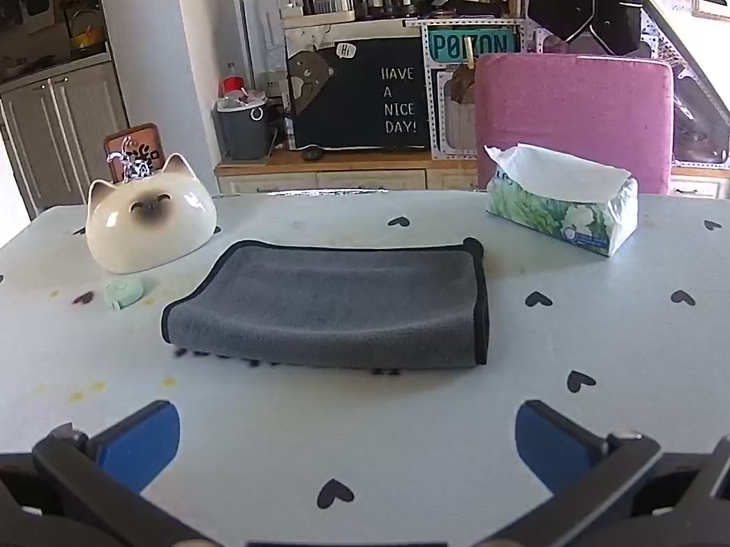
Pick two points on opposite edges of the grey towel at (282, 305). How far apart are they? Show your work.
True size ≈ 29.1 cm
Edges: (166, 307), (486, 303)
Apparent size = sqrt((486 - 166)^2 + (307 - 303)^2) = 320 px
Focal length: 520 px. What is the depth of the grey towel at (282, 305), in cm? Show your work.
Depth = focal length * true size / apparent size = 520 * 29.1 / 320 = 47.3 cm
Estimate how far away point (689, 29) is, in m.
1.52
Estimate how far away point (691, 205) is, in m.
0.59
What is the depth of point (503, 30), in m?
1.75
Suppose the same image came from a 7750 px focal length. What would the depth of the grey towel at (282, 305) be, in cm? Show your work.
Depth = focal length * true size / apparent size = 7750 * 29.1 / 320 = 704.8 cm
